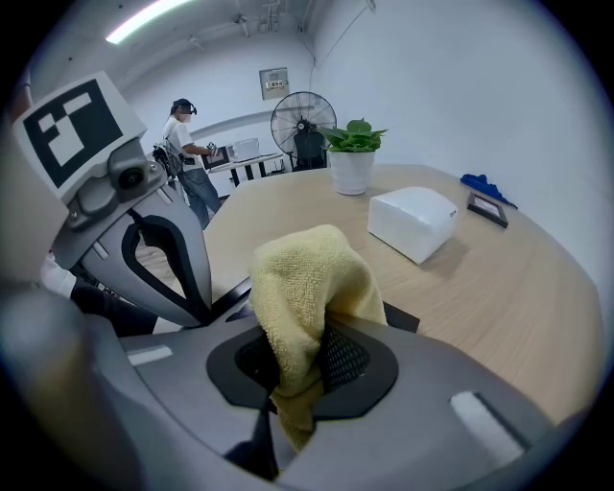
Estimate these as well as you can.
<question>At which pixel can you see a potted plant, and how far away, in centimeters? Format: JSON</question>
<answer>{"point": [352, 158], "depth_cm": 26.3}</answer>
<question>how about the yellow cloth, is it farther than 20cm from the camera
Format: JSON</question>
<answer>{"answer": false}</answer>
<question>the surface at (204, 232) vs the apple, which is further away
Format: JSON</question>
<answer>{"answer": null}</answer>
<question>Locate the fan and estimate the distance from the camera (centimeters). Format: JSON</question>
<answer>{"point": [302, 120], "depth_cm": 151.1}</answer>
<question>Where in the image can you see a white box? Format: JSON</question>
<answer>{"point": [414, 223]}</answer>
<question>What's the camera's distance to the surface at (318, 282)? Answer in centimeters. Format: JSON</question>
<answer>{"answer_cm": 8.0}</answer>
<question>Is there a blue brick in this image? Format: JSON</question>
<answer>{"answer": false}</answer>
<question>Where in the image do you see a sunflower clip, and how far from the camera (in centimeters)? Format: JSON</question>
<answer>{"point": null, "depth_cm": null}</answer>
